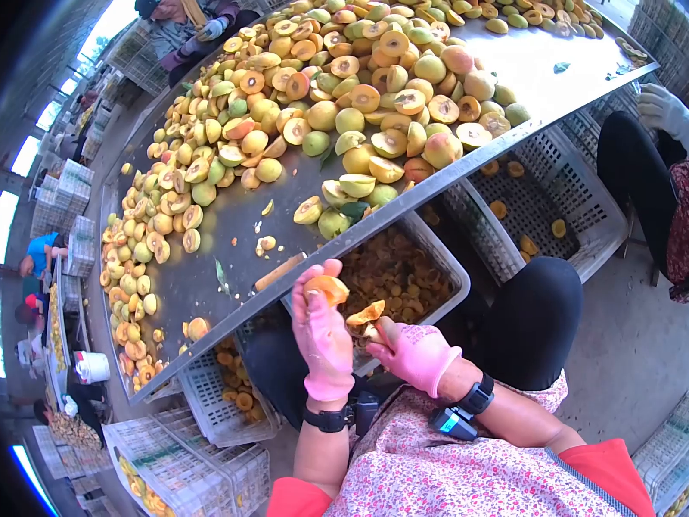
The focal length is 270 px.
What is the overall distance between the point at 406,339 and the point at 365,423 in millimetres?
145

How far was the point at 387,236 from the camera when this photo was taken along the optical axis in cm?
77.8

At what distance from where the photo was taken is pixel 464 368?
305mm

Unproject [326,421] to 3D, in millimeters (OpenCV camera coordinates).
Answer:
(-30, 219, 312)

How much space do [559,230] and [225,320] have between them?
3.027 ft

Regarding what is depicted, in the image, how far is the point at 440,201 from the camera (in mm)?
773

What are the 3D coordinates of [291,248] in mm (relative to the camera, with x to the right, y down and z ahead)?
(-100, -18, 488)

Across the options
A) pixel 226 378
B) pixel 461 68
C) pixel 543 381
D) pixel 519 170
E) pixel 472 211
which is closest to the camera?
pixel 543 381

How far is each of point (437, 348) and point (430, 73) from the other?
0.479 meters

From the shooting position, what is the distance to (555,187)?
0.605m

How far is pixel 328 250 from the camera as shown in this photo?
0.406 metres

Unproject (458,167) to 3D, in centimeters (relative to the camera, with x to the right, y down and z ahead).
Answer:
(17.2, -14.3, 36.4)

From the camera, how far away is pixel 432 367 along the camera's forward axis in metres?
0.307

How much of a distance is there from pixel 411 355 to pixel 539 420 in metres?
0.212

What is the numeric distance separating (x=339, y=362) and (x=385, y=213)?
22.0 cm

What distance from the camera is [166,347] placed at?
0.574 metres

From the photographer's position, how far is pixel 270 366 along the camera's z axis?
1.408ft

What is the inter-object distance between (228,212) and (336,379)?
0.449 metres

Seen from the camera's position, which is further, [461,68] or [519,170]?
[519,170]

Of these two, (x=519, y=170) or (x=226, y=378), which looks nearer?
(x=519, y=170)

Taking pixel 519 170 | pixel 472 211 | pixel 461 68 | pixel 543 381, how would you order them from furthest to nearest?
pixel 519 170, pixel 472 211, pixel 461 68, pixel 543 381

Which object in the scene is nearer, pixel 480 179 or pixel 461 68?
pixel 461 68

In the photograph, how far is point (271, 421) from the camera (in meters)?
0.571
